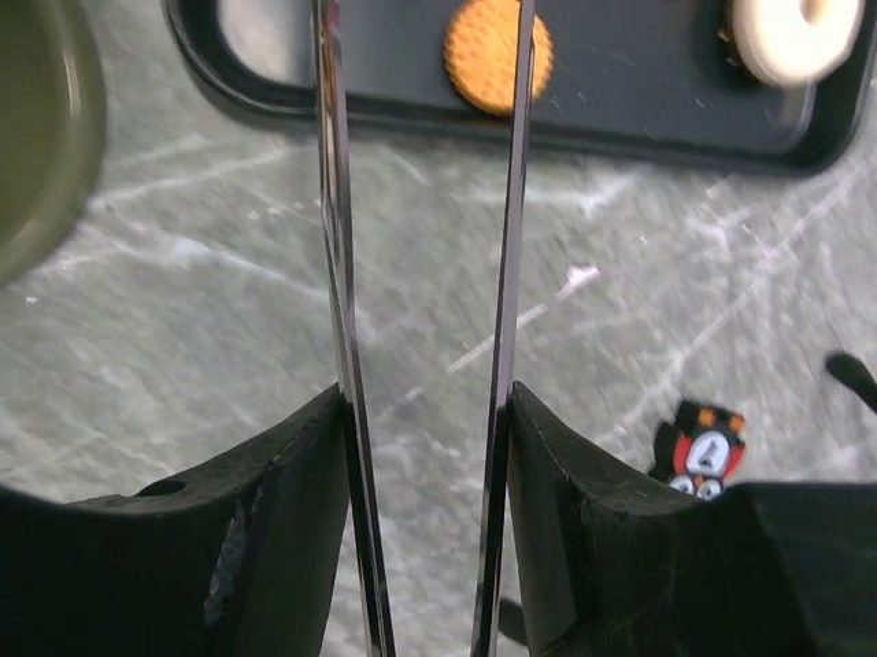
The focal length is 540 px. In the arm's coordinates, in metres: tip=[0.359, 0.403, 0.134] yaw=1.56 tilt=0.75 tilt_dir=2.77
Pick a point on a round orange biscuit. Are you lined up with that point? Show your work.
Round orange biscuit: pixel (500, 56)
Where the gripper would land if lowered vertically: (366, 322)
Offset right in the picture ≈ 0.059 m
Offset up in the picture ≈ 0.119 m
Picture right, in the arm's axes = (cos(yaw), sin(yaw)) = (cos(1.56), sin(1.56)) = (0.011, 1.000)
Picture up, in the arm's axes = (-sin(yaw), cos(yaw)) = (-1.000, 0.011)
Move = offset right × picture right + offset up × picture up = 0.059 × (0.011, 1.000) + 0.119 × (-1.000, 0.011) = (-0.118, 0.060) m
Target = tip + move = (0.359, 0.403) + (-0.118, 0.060) = (0.241, 0.463) m
Length of the move = √((-0.118)² + 0.060²) = 0.132 m
Lined up (within 0.02 m)? 0.132 ≥ 0.02, so no
